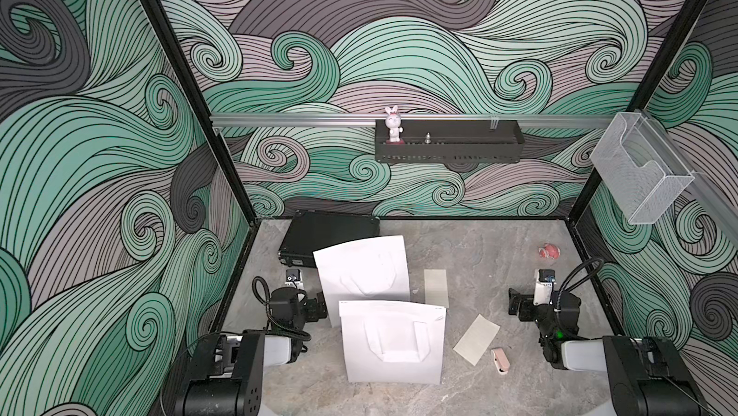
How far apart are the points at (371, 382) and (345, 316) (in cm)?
23.6
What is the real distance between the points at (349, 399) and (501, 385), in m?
0.38
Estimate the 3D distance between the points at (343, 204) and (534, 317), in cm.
73.8
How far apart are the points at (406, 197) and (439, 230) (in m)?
0.17
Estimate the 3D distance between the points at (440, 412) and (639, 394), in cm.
46.8
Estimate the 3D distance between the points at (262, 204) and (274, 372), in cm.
62.5
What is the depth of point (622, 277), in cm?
102.0
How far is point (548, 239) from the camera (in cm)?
117.9
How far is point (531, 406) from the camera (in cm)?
82.5
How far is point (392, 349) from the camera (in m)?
0.77
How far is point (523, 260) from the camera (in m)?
1.12
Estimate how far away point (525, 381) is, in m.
0.86
